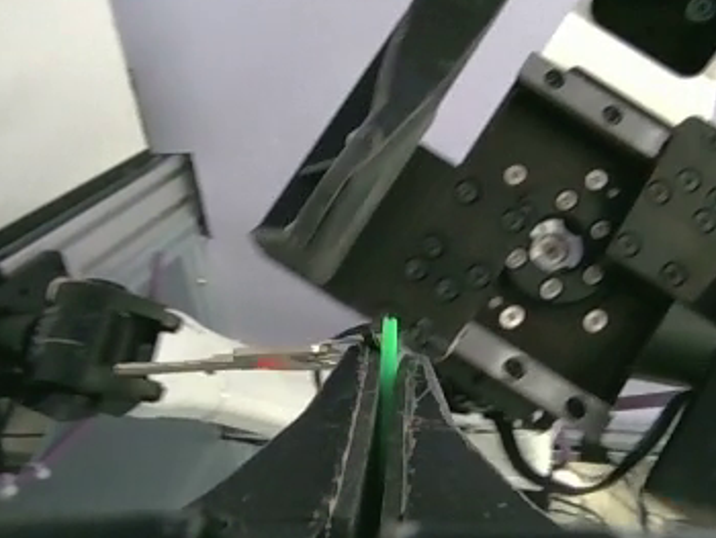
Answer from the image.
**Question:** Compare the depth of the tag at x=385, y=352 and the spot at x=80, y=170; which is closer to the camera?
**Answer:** the tag at x=385, y=352

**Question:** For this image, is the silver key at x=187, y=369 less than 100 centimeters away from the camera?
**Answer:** yes

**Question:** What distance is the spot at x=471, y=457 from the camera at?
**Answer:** 9.2 centimeters

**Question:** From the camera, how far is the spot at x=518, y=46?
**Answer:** 66.0 centimeters

